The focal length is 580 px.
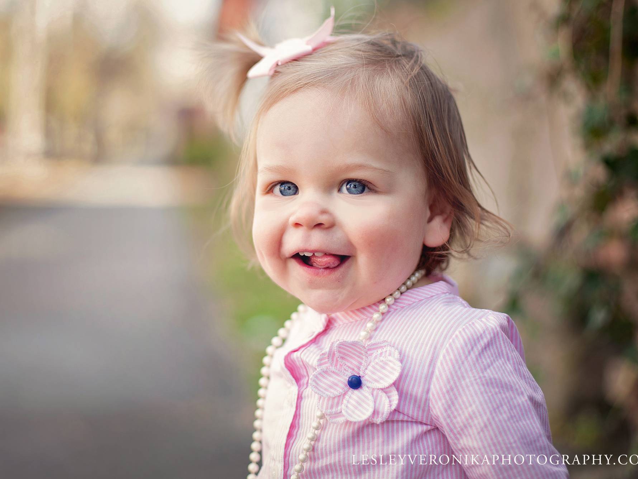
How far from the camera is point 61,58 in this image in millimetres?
22381

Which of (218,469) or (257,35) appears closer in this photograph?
(257,35)

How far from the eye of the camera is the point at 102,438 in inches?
116

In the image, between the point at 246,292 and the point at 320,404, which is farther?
the point at 246,292

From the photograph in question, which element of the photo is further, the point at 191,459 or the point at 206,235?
the point at 206,235

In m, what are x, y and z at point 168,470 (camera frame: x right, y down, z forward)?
(-0.71, 1.09, 2.70)

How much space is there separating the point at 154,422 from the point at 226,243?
5264 millimetres

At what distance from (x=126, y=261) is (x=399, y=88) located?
7.33 m

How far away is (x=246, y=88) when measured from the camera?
1.50 meters

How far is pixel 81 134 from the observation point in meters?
28.9

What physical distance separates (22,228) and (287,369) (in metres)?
9.88

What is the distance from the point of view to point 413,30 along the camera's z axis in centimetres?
516

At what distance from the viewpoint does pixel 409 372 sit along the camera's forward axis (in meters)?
1.08

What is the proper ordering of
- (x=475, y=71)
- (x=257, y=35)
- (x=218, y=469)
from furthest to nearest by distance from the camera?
(x=475, y=71), (x=218, y=469), (x=257, y=35)

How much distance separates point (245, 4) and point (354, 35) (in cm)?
1019

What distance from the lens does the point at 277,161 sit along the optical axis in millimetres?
1139

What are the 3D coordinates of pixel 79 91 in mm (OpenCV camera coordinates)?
(-10610, -6579, 25506)

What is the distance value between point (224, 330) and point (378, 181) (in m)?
4.00

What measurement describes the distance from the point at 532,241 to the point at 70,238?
777 cm

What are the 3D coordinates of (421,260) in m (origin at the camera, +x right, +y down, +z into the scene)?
(0.23, 0.05, 1.31)

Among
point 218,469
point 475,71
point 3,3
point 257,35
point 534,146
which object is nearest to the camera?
point 257,35

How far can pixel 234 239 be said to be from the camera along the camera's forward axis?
1.59 metres

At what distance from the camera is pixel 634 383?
2.02 m
